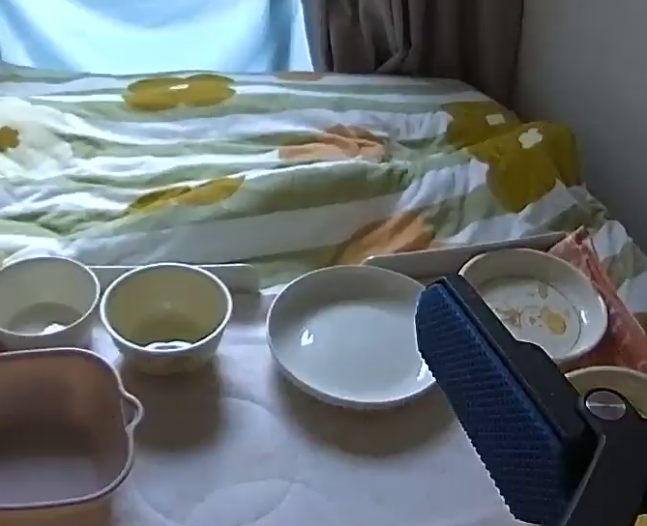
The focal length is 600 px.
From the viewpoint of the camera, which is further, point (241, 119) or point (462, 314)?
point (241, 119)

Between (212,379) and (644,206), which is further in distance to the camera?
(644,206)

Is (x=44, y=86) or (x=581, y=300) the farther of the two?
(x=44, y=86)

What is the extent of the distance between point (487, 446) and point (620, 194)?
1.36 m

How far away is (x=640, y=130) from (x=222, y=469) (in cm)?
116.0

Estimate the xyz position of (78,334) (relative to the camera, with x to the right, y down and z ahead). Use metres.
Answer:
(-0.198, 0.066, 0.469)

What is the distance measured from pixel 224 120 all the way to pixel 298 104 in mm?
147

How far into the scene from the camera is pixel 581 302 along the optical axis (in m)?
0.55

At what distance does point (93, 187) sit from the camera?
0.85 m

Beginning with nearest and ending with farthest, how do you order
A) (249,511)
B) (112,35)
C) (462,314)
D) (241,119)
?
(462,314) < (249,511) < (241,119) < (112,35)

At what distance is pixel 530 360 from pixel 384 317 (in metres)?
0.44

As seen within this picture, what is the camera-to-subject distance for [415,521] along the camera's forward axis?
0.40 meters

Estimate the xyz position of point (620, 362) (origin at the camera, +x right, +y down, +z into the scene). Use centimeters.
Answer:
(27.4, 10.4, 49.5)

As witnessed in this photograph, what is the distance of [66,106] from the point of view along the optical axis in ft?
3.44

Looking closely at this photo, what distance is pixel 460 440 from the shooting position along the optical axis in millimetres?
448

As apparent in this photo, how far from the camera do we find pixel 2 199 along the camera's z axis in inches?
32.68

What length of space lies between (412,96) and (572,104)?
0.59m

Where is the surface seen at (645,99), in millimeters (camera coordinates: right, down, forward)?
(725, -295, 1141)

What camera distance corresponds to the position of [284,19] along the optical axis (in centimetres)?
157.9

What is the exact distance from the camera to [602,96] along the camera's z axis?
51.13 inches

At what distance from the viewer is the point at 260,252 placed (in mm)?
637

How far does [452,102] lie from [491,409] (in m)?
1.06

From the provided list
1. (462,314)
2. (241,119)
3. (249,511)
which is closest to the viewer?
(462,314)
